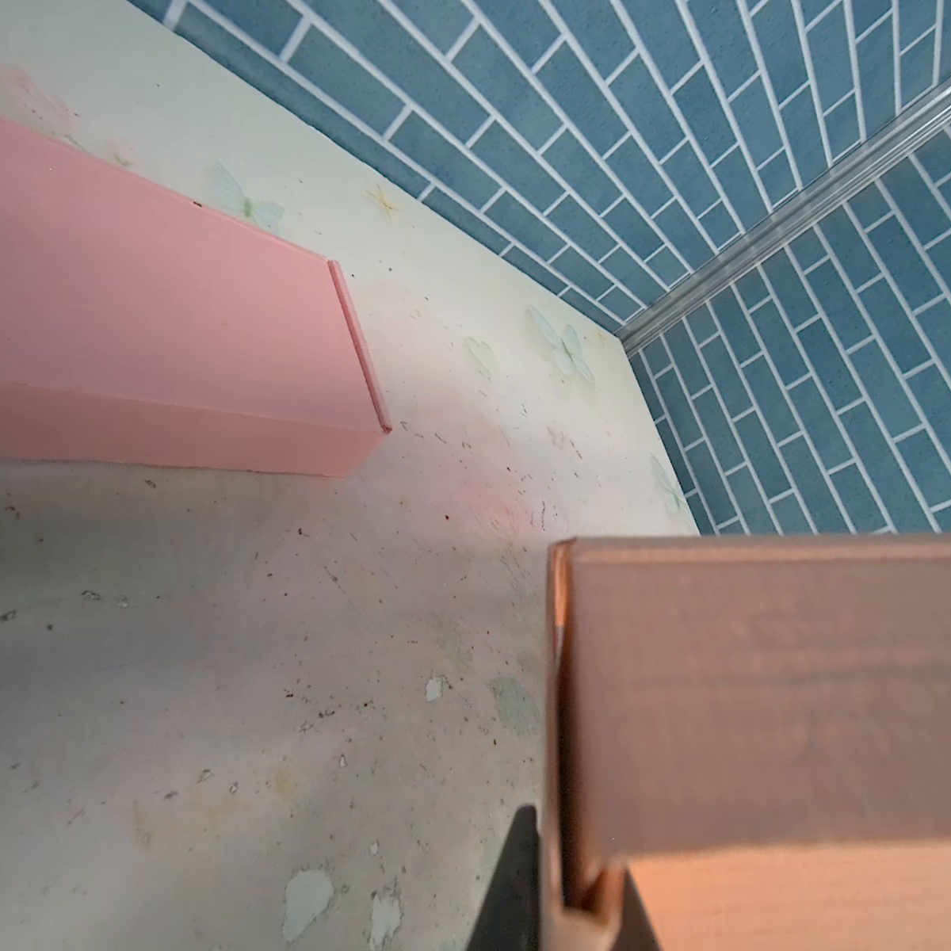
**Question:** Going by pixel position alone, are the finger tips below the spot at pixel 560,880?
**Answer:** No.

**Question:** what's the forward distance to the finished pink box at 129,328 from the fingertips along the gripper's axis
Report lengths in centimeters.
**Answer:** ~14.0 centimeters.

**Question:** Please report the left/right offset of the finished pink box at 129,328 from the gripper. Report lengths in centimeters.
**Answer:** Left by 15.0 centimeters.

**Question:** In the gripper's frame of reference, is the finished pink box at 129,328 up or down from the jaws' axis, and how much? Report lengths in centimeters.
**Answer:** Up by 6.0 centimeters.

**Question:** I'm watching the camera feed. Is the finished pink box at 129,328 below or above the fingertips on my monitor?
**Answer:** Above.

